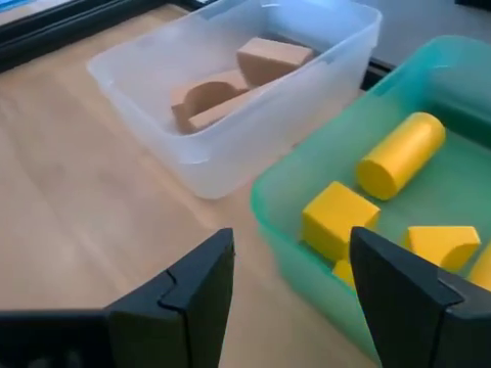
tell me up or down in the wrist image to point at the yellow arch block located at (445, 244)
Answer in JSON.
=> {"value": "down"}
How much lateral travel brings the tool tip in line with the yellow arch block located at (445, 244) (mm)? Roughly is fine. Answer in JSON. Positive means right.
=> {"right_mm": 67}
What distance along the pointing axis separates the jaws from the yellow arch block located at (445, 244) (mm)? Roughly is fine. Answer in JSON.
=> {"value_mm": 28}
